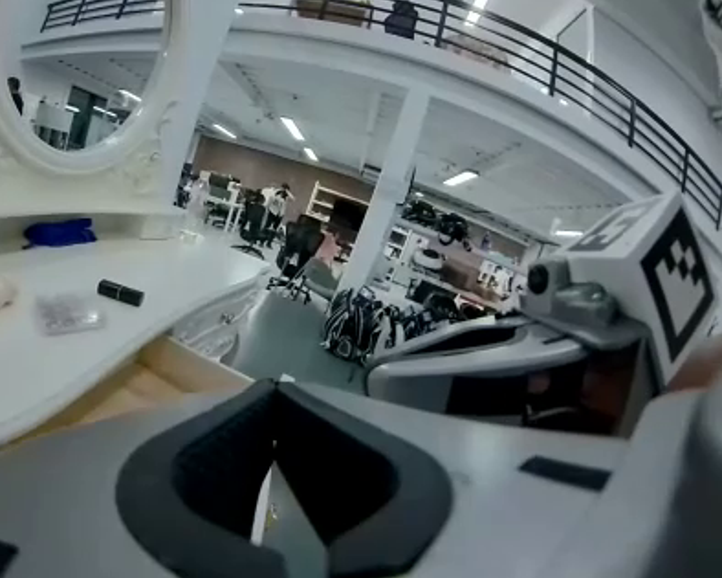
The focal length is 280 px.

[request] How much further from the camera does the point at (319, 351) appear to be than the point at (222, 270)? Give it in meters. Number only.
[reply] 1.54
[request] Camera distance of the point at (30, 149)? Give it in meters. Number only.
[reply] 0.22
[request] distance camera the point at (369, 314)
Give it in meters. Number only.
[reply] 2.22
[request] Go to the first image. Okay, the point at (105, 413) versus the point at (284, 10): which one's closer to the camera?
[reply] point at (105, 413)
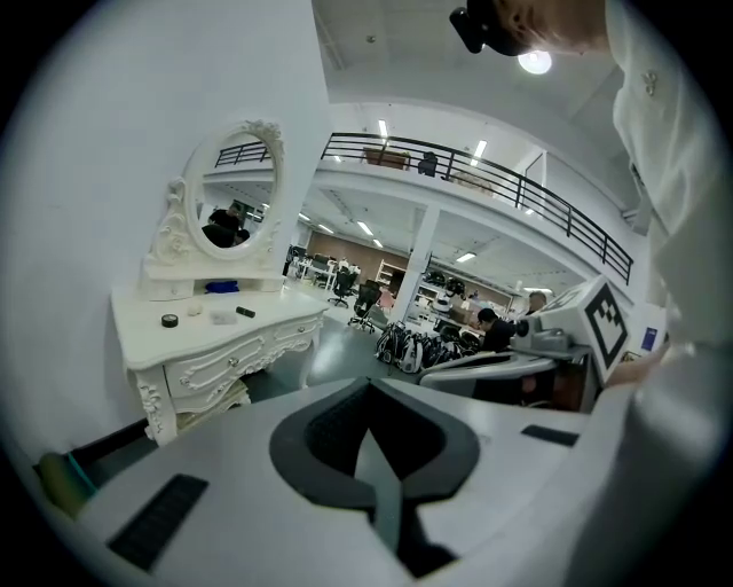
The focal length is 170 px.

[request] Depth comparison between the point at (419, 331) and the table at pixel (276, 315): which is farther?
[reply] point at (419, 331)
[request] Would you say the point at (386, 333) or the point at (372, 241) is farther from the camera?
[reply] point at (372, 241)
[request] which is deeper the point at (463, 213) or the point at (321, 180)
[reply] point at (321, 180)
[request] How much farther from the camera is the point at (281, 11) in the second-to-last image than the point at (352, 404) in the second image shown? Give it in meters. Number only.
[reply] 2.09
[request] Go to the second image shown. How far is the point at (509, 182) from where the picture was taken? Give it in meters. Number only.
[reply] 2.33
